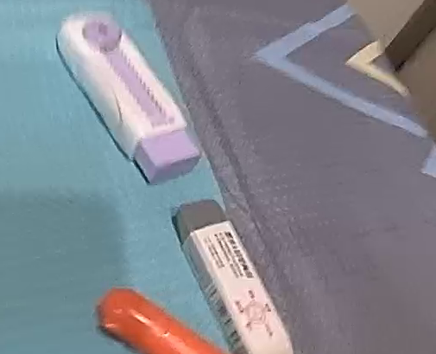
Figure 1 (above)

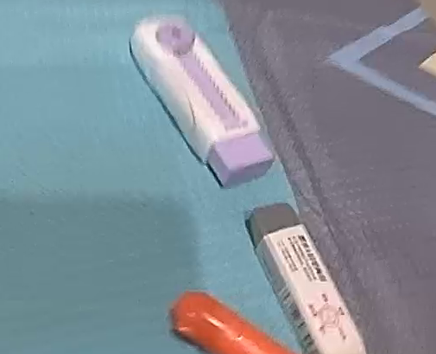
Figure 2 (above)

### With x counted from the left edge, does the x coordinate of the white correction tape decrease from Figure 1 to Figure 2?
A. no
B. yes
A

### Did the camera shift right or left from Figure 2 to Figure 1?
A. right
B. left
A

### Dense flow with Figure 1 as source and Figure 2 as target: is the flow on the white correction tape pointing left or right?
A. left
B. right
B

